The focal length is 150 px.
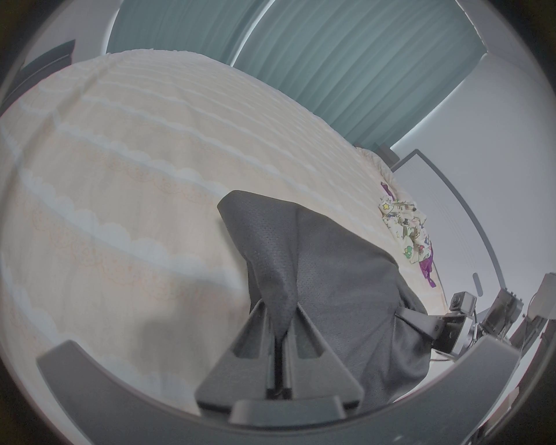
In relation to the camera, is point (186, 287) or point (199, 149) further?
point (199, 149)

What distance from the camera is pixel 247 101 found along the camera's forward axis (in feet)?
1.08

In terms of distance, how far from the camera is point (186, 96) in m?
0.20

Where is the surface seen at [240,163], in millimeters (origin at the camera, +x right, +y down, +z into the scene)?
(-45, -72, 174)

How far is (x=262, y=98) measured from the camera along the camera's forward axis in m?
0.43

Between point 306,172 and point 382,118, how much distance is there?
167.4 cm

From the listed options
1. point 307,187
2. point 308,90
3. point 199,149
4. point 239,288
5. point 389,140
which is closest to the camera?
point 239,288

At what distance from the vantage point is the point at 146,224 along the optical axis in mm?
85

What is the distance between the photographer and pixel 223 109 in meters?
0.23

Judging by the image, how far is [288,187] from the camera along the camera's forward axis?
0.662 ft

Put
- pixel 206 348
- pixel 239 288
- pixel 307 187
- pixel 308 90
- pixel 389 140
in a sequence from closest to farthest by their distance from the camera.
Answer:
1. pixel 206 348
2. pixel 239 288
3. pixel 307 187
4. pixel 308 90
5. pixel 389 140

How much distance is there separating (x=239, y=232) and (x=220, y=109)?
26.6 centimetres

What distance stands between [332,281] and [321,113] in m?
1.57

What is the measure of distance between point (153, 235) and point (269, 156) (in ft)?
0.62

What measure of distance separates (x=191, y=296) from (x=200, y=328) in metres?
0.02

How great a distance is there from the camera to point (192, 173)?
0.13m

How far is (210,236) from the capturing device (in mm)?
109

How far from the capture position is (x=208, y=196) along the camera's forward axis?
12.5 centimetres

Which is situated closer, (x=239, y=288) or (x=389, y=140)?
(x=239, y=288)

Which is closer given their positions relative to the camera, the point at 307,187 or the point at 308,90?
the point at 307,187

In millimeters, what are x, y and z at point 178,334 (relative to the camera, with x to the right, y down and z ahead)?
(-58, 65, 64)

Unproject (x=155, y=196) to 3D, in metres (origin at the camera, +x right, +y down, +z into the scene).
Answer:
(-0.096, -0.021, 0.098)

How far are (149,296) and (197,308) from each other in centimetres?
3.1
